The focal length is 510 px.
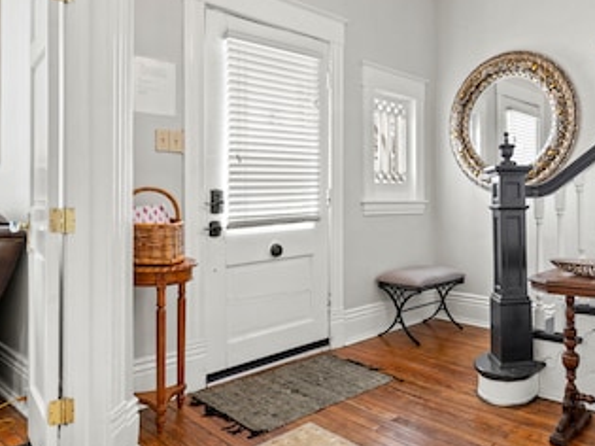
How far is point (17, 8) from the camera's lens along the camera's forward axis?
10.3 feet

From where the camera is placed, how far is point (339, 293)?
147 inches

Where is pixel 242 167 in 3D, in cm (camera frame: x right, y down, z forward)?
(-30, -35, 326)

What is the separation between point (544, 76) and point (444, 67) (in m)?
1.00

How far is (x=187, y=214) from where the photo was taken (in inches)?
120

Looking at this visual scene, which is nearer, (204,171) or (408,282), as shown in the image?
(204,171)

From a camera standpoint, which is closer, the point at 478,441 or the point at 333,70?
the point at 478,441

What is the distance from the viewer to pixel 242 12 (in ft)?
10.4

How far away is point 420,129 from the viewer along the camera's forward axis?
4.32 m

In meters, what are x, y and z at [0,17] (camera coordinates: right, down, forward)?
(-1.72, -1.25, 3.45)

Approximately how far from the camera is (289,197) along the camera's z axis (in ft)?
11.4

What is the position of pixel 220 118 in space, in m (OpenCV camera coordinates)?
(-0.43, -0.63, 3.16)

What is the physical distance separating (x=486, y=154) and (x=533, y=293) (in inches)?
51.8

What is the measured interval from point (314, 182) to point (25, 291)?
173 cm

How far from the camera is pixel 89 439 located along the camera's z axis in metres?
2.14

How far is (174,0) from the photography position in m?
2.93

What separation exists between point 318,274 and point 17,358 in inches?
67.6

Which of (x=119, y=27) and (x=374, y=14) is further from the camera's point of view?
(x=374, y=14)

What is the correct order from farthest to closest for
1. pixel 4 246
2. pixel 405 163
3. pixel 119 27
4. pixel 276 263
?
1. pixel 405 163
2. pixel 276 263
3. pixel 4 246
4. pixel 119 27

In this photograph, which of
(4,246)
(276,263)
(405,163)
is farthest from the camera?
(405,163)

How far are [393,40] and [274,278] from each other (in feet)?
7.12

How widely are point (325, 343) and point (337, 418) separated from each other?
3.69 feet

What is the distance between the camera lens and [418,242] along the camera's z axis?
4327 millimetres
